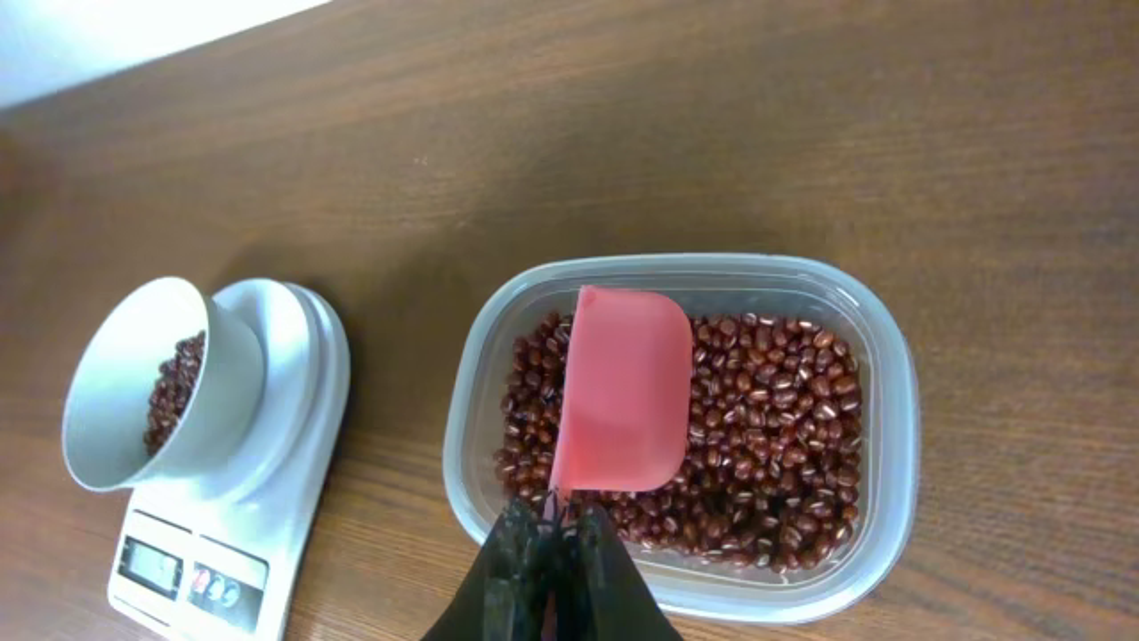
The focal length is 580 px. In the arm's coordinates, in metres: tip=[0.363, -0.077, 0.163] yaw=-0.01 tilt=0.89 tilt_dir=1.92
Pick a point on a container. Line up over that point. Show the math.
Container: at (721, 283)
Spot straight below the gripper: (707, 545)
Gap right in the picture ≈ 0.016 m
Gap up in the picture ≈ 0.088 m
Picture right, in the arm's axes = (cos(yaw), sin(yaw)) = (cos(-0.01), sin(-0.01)) = (1.000, -0.010)
Picture up, in the arm's axes = (-sin(yaw), cos(yaw)) = (0.010, 1.000)
Move = gap right * picture right + gap up * picture up = 0.016 * (1.000, -0.010) + 0.088 * (0.010, 1.000) = (0.017, 0.088) m
Target = tip + move = (0.363, -0.077) + (0.017, 0.088) = (0.380, 0.011) m
Distance to move = sqrt(0.017^2 + 0.088^2) = 0.090 m
Lined up before moving (within 0.02 m)? 0.090 >= 0.02, so no
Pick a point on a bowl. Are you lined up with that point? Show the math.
Bowl: at (164, 312)
Spot straight below the gripper: (707, 545)
Gap right in the picture ≈ -0.315 m
Gap up in the picture ≈ 0.131 m
Picture right, in the arm's axes = (cos(yaw), sin(yaw)) = (cos(-0.01), sin(-0.01)) = (1.000, -0.010)
Picture up, in the arm's axes = (-sin(yaw), cos(yaw)) = (0.010, 1.000)
Move = gap right * picture right + gap up * picture up = -0.315 * (1.000, -0.010) + 0.131 * (0.010, 1.000) = (-0.314, 0.134) m
Target = tip + move = (0.363, -0.077) + (-0.314, 0.134) = (0.049, 0.057) m
Distance to move = sqrt((-0.314)^2 + 0.134^2) = 0.341 m
Lined up (within 0.02 m)? 0.341 >= 0.02, so no
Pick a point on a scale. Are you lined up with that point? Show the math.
Scale: at (216, 527)
Spot straight below the gripper: (707, 545)
Gap right in the picture ≈ -0.292 m
Gap up in the picture ≈ 0.009 m
Picture right, in the arm's axes = (cos(yaw), sin(yaw)) = (cos(-0.01), sin(-0.01)) = (1.000, -0.010)
Picture up, in the arm's axes = (-sin(yaw), cos(yaw)) = (0.010, 1.000)
Move = gap right * picture right + gap up * picture up = -0.292 * (1.000, -0.010) + 0.009 * (0.010, 1.000) = (-0.292, 0.012) m
Target = tip + move = (0.363, -0.077) + (-0.292, 0.012) = (0.071, -0.065) m
Distance to move = sqrt((-0.292)^2 + 0.012^2) = 0.292 m
Lined up (within 0.02 m)? 0.292 >= 0.02, so no
